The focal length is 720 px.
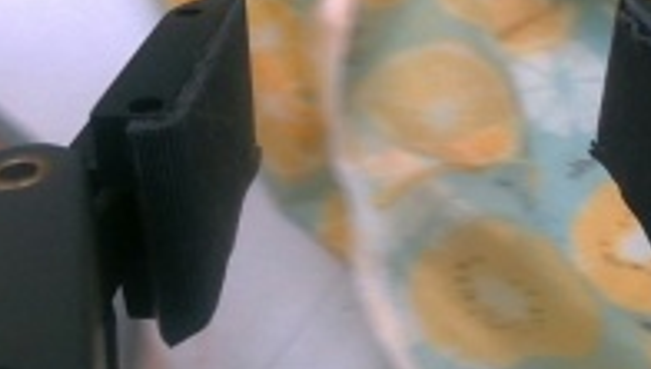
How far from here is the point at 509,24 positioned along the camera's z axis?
0.839 feet

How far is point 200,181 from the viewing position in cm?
8.5

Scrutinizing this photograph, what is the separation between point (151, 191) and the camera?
3.18 inches

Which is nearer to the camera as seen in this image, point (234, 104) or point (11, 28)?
point (234, 104)

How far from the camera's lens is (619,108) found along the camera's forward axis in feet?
0.344

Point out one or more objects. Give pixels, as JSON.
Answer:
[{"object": "pale hem", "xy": [340, 1]}]

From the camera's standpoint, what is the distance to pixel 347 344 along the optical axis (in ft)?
0.724

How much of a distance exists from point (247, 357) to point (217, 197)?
13.7 cm

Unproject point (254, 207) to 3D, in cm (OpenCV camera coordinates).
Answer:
(-2.3, 0.7, 23.9)

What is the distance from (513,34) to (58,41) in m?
0.166

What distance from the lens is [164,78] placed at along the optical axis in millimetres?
87

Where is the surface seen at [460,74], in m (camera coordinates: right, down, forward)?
(0.043, -0.035, 0.224)

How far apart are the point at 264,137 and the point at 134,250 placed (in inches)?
6.23

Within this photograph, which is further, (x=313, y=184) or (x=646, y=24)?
(x=313, y=184)

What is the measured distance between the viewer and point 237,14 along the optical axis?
0.344 feet

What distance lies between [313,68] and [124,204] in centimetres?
16.6

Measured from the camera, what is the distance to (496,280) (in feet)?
0.631
